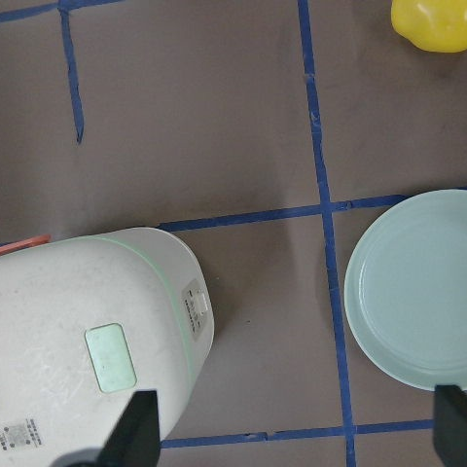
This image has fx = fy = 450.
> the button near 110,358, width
2.6 centimeters
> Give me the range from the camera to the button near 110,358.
30.0 centimeters
